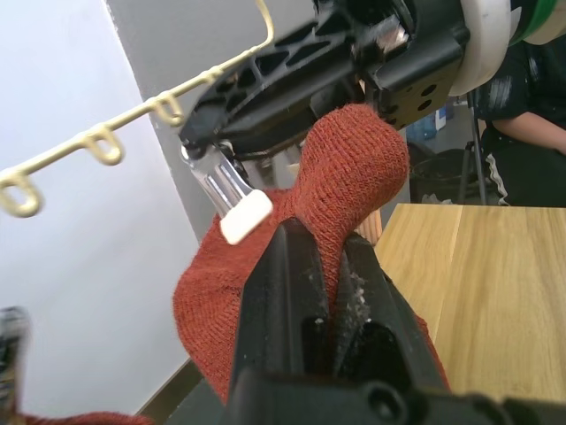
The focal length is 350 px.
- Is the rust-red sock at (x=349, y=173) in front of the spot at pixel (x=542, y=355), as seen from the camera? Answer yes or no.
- yes
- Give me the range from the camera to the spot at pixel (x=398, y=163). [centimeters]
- 8.4 centimeters
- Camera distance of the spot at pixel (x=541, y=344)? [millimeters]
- 300 millimeters
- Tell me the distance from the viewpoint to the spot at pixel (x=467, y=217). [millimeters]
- 507 millimeters
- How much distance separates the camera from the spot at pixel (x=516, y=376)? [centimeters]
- 28.5 centimeters
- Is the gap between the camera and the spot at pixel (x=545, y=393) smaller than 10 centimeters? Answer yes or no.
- no
